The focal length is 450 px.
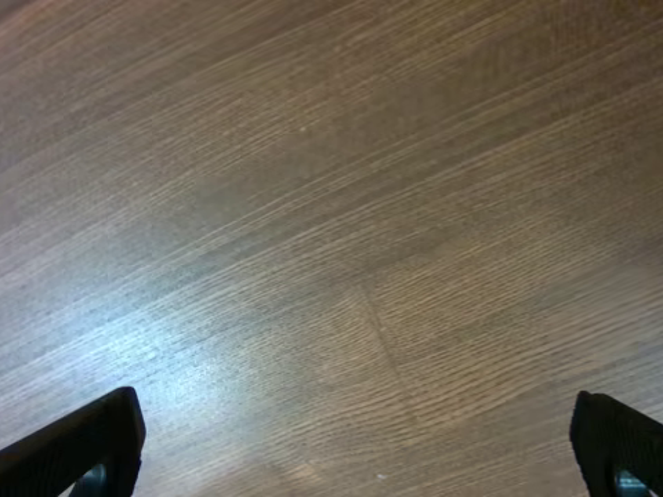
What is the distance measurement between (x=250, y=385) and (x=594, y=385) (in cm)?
21.3

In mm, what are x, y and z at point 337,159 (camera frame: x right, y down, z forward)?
(5, -57, 287)

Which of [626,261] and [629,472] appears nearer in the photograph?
[629,472]

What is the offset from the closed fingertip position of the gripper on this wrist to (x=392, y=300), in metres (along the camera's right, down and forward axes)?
(0.031, -0.002, 0.183)

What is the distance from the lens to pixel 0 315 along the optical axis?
13.51 inches

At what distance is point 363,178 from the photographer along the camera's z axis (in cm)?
28.3

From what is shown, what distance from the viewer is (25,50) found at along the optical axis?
341mm

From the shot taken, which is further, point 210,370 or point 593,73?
point 210,370

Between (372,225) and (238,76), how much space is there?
0.443 ft

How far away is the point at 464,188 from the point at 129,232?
228 millimetres

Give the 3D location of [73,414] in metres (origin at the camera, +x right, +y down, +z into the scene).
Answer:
(-0.044, 0.029, 0.080)

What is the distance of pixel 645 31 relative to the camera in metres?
0.246

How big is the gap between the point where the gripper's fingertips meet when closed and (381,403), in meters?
0.196

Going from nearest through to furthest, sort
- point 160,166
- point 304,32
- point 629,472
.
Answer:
point 629,472 → point 304,32 → point 160,166

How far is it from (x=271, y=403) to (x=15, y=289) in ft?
0.676

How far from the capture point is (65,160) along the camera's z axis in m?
0.332

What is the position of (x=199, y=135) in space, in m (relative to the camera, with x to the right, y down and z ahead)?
(-0.088, -0.076, 0.309)

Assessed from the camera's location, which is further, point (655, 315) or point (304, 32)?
point (304, 32)

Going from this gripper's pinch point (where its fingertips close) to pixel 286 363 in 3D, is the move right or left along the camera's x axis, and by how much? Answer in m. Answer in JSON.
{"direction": "left", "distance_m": 0.036}

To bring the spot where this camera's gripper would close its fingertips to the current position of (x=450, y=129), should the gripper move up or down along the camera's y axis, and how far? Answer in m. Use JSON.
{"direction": "up", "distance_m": 0.108}

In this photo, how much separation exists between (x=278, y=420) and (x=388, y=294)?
10.9cm

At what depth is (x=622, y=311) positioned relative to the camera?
247mm

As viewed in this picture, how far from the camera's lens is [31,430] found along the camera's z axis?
33.6 centimetres

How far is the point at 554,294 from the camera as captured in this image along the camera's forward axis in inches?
10.07

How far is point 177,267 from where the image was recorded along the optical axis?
0.312 meters

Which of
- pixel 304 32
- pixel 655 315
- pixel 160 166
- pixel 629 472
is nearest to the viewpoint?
pixel 629 472

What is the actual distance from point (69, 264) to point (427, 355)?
0.256 metres
